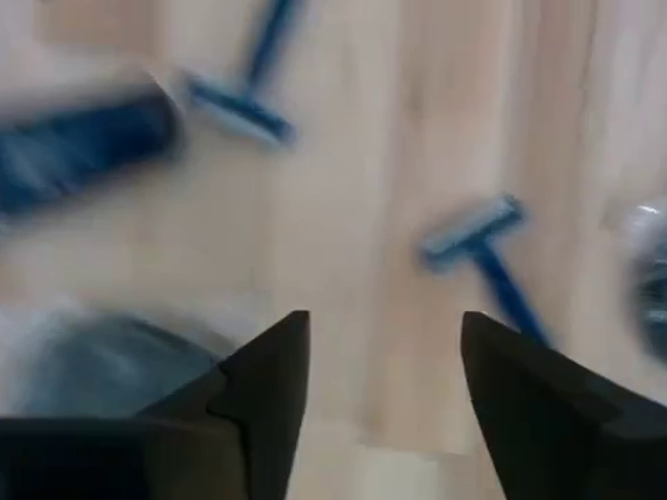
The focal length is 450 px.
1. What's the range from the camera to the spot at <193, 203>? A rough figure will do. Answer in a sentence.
It's roughly 17 cm from the lens.
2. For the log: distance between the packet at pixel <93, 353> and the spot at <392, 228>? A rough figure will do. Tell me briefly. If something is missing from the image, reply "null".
~13 cm
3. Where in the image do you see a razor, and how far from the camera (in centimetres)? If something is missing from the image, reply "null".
<489, 243>, 18 cm
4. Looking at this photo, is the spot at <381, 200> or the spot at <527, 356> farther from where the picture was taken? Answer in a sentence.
The spot at <381, 200> sits farther back.
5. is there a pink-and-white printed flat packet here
no
